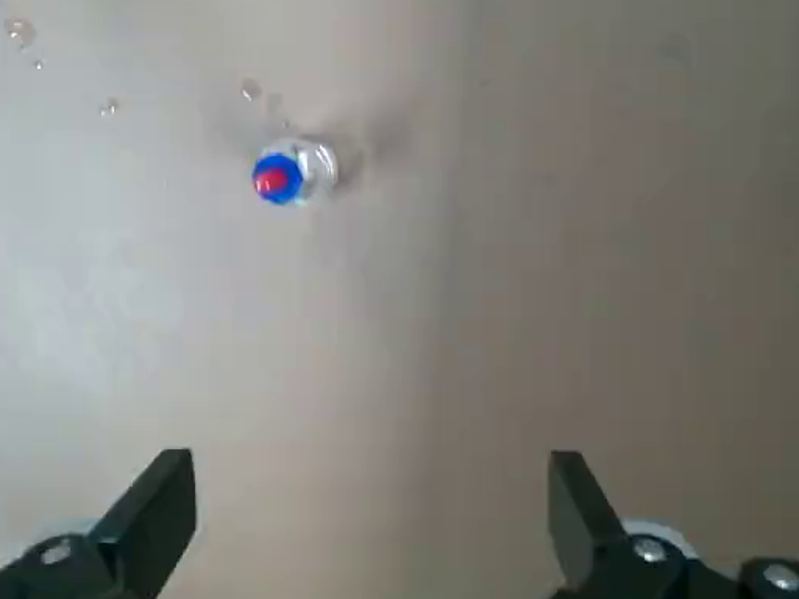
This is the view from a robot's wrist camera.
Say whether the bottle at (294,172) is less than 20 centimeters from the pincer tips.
Nope.

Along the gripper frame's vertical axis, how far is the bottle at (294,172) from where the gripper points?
Up 7.5 centimeters.

